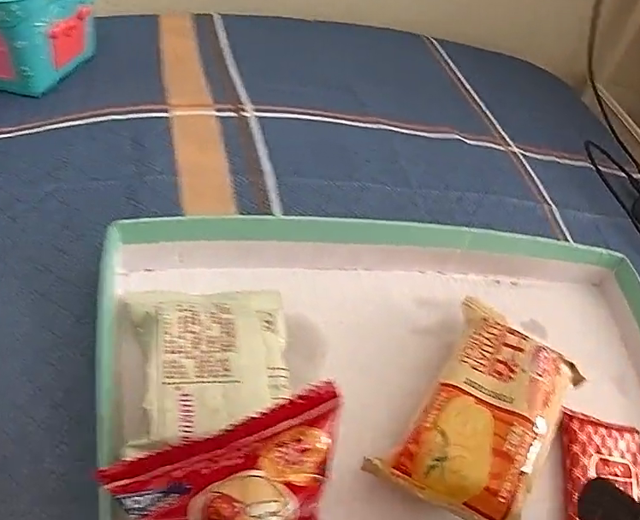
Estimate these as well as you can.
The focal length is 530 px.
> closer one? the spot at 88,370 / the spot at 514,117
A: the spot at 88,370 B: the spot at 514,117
A
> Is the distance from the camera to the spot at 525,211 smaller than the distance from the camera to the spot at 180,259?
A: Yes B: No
B
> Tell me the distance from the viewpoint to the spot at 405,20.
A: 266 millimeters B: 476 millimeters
B
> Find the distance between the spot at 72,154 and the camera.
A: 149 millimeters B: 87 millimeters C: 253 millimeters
C
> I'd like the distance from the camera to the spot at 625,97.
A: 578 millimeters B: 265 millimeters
A
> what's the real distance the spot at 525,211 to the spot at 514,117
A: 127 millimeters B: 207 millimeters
A
